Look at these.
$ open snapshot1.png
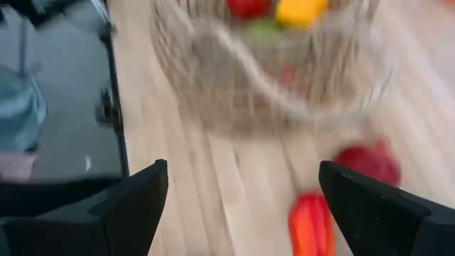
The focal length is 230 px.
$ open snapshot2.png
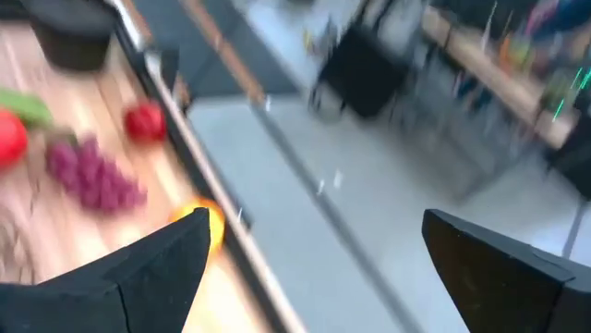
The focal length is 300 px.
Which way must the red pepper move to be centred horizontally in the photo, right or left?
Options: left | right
right
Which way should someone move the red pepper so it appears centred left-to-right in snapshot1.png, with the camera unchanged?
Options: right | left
left
